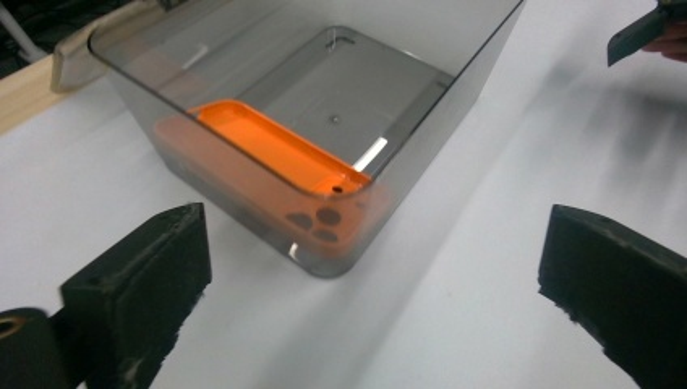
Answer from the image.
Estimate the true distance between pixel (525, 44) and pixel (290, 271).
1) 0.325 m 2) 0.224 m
1
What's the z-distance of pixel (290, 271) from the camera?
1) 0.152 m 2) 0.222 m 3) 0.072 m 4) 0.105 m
2
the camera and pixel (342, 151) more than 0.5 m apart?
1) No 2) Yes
1
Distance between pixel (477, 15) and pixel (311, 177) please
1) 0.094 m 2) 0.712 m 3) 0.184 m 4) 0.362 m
3
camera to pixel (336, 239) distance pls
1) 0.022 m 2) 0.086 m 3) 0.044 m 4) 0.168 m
4
